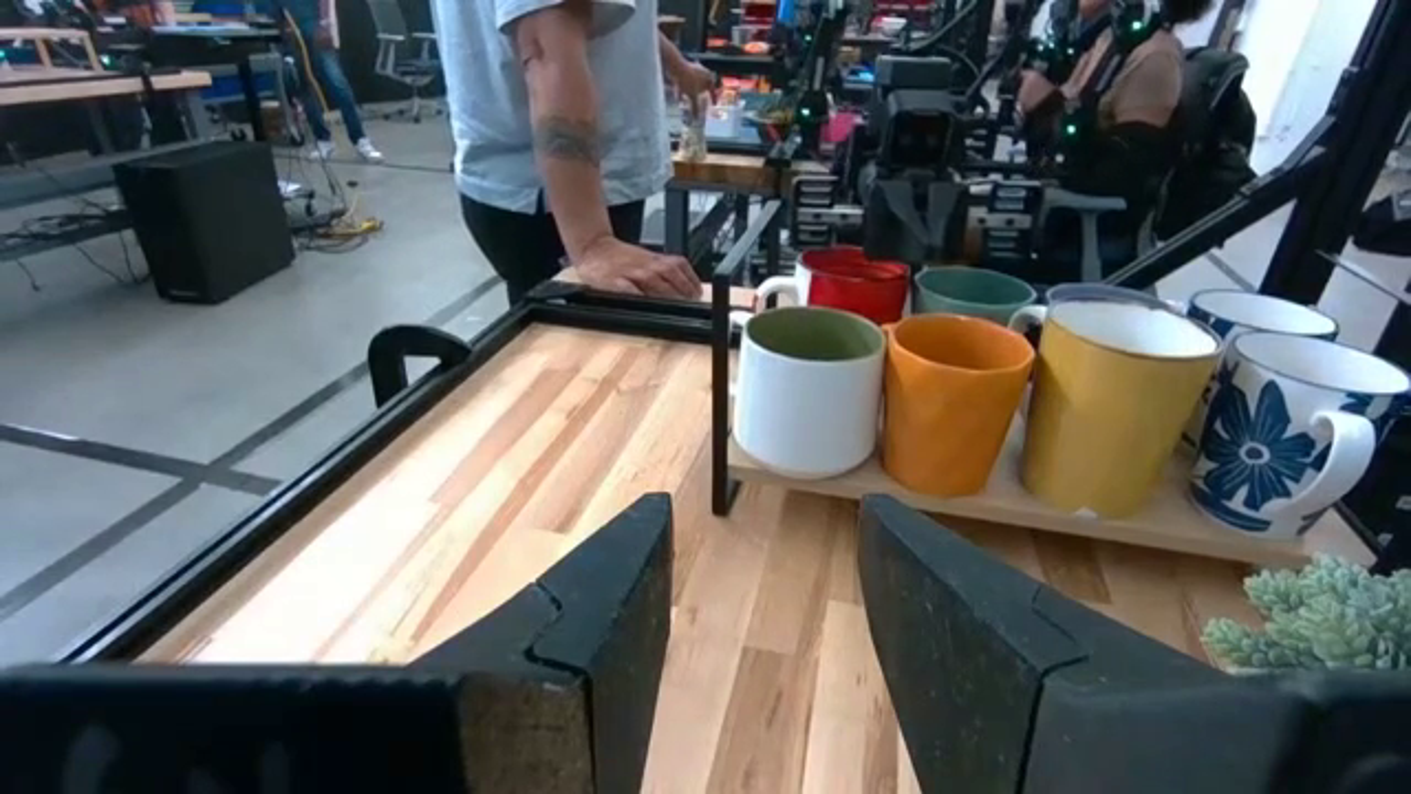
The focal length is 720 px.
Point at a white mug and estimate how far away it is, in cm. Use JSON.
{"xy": [805, 389], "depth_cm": 44.5}
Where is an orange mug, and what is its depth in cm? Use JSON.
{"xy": [949, 442], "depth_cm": 44.6}
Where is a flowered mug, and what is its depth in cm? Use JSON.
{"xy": [1310, 395], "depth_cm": 38.5}
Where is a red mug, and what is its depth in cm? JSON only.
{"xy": [849, 283], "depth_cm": 52.3}
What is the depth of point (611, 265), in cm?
90.1
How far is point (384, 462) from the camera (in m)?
0.567
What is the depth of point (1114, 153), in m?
1.692
